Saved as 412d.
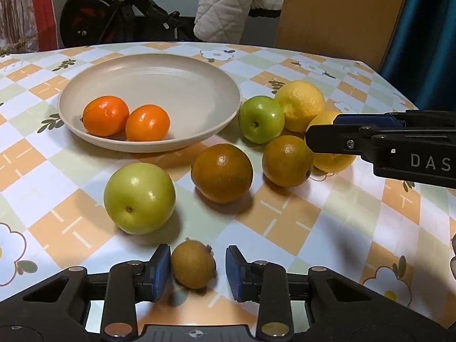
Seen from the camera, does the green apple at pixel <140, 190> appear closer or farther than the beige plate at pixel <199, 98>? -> Closer
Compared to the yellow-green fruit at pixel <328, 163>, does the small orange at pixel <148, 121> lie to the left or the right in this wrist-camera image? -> Left
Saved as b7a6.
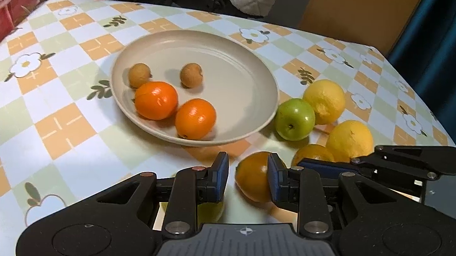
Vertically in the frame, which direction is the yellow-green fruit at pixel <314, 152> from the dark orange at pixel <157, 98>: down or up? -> Down
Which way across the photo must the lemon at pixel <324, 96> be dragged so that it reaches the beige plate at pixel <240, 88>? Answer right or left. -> Left
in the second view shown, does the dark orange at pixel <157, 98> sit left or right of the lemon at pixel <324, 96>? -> Left
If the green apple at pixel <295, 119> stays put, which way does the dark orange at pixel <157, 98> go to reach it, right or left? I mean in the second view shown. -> Right
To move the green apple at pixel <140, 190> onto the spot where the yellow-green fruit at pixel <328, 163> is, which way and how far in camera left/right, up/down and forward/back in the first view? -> 15.0 cm right, 2.4 cm up, 5.9 cm forward
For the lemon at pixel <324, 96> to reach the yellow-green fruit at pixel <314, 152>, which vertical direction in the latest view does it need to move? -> Down
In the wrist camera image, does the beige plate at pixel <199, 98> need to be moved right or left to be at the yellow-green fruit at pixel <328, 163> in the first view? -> Right
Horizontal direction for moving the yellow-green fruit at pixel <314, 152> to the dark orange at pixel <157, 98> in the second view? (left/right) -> Left
